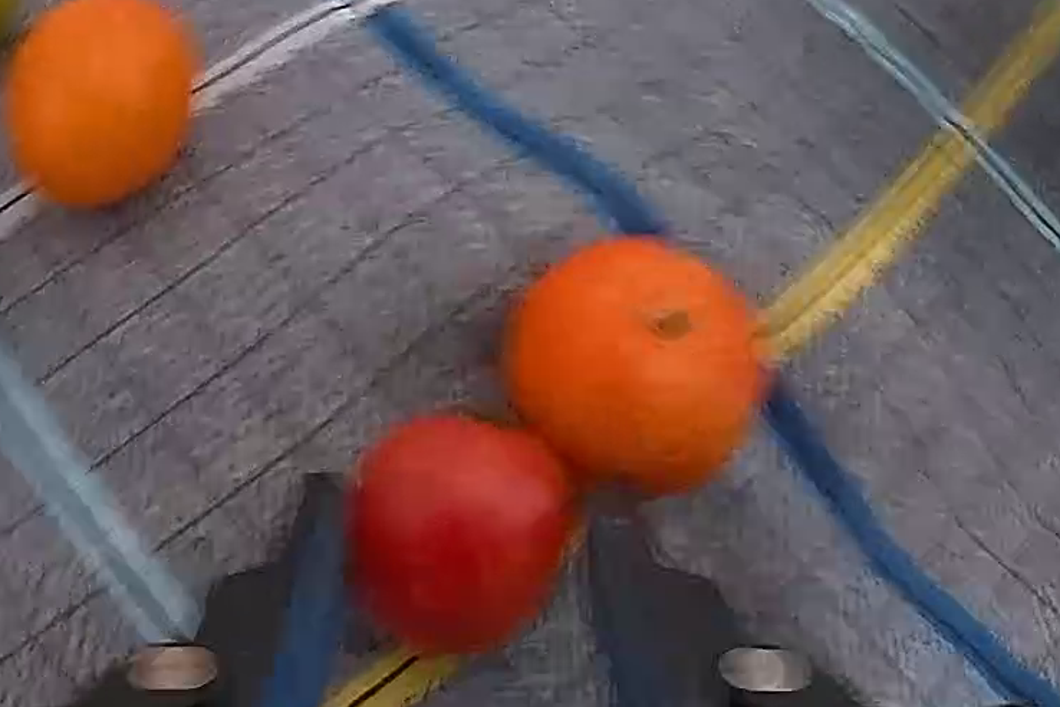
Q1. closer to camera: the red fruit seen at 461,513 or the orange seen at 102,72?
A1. red fruit

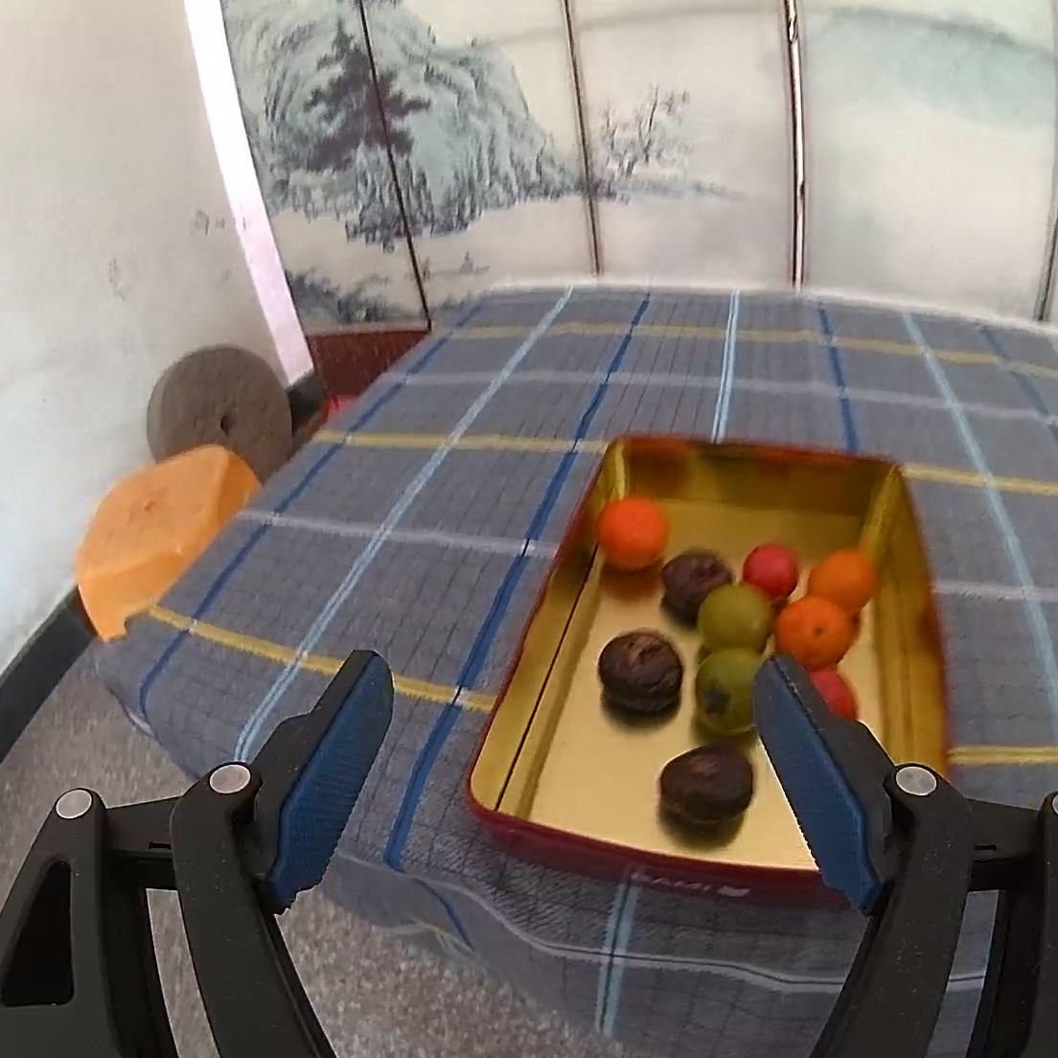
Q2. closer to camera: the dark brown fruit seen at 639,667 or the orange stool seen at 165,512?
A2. dark brown fruit

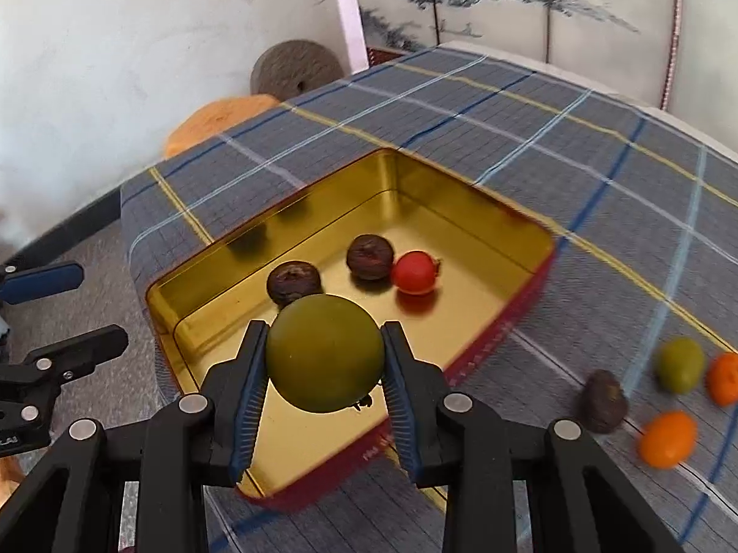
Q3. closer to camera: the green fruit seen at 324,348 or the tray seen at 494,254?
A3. green fruit

